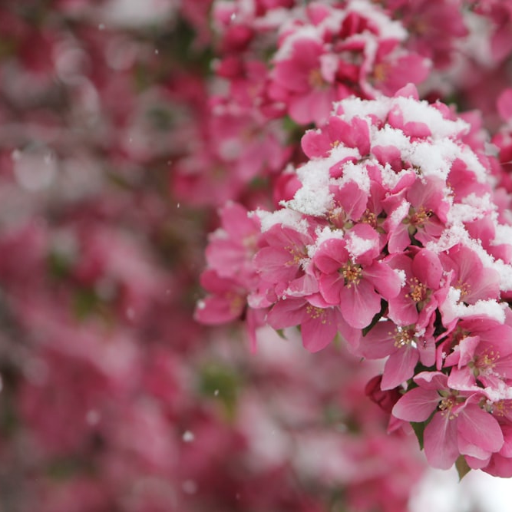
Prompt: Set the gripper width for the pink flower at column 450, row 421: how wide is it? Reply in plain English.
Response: Close to 3.8cm.

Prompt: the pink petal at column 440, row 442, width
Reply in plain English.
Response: That'd be about 1.2cm.

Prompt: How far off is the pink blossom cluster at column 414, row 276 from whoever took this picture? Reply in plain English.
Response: Close to 43.5cm.

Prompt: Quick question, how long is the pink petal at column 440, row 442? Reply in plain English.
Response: Estimated 2.0cm.

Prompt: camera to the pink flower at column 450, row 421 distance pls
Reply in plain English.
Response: Looks like 43.8cm.

